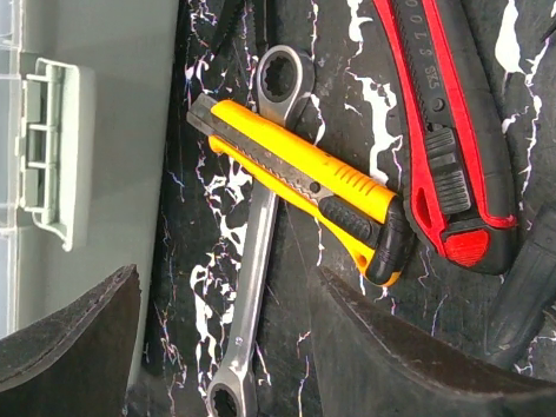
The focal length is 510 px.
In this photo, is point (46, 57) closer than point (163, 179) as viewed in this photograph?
Yes

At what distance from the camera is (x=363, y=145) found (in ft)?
0.808

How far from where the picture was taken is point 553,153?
193 mm

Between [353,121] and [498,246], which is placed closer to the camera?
[498,246]

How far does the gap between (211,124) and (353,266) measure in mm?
108

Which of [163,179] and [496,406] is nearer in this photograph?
[496,406]

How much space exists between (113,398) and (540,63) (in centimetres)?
18.1

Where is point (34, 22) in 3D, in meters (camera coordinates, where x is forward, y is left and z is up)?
(0.241, 0.120, 0.092)

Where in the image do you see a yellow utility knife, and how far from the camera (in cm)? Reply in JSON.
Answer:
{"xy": [305, 187], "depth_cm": 24.8}

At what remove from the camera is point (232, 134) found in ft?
0.892

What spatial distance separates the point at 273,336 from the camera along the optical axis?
0.296 meters

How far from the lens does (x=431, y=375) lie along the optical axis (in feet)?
0.243

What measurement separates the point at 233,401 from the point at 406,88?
0.208 meters

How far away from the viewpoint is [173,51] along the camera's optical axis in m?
0.322

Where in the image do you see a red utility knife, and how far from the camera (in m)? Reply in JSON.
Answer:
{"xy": [439, 99], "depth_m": 0.204}

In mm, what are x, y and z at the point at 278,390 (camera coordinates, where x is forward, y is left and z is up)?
(298, 0, -106)

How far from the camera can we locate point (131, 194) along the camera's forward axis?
32.5 cm

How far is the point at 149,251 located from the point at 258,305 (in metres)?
0.102

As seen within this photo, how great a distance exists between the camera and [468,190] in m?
0.196

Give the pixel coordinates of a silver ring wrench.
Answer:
(252, 264)

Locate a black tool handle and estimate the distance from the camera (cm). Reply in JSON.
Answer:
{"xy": [541, 276], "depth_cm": 18.7}
